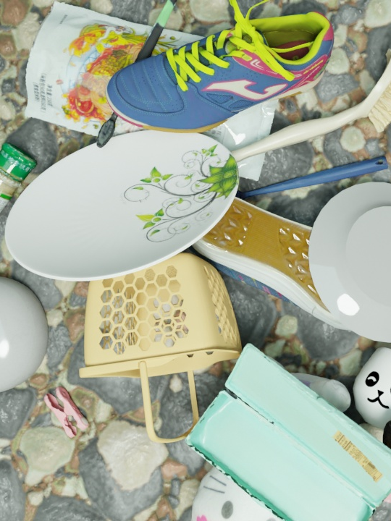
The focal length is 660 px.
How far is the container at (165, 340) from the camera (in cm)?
65.4
